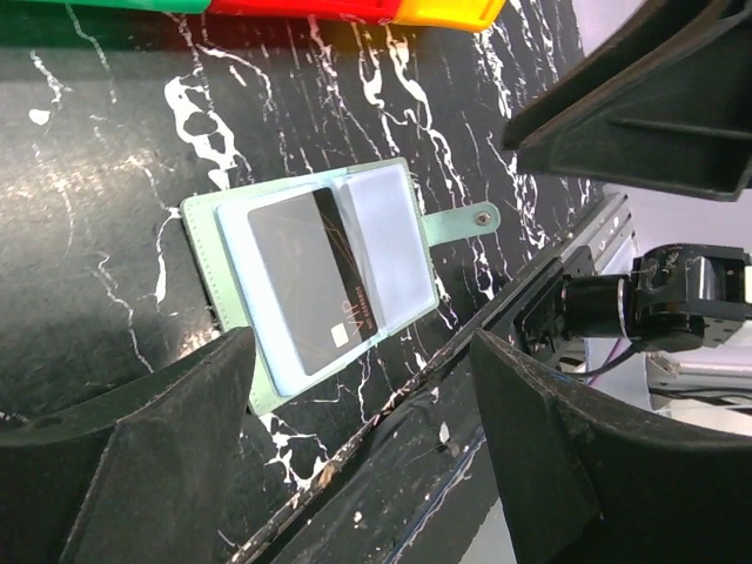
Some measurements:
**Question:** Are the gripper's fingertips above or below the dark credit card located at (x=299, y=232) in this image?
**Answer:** In the image, the gripper's fingertips are below the dark credit card located at (x=299, y=232).

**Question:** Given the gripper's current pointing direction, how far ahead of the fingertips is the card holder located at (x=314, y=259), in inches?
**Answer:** Approximately 3.1in.

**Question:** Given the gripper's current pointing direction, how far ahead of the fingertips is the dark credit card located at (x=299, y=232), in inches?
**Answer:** Approximately 3.4in.

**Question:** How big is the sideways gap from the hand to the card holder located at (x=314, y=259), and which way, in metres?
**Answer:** Looks like 0.025m left.

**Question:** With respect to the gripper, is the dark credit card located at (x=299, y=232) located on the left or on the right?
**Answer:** Left, no doubt.

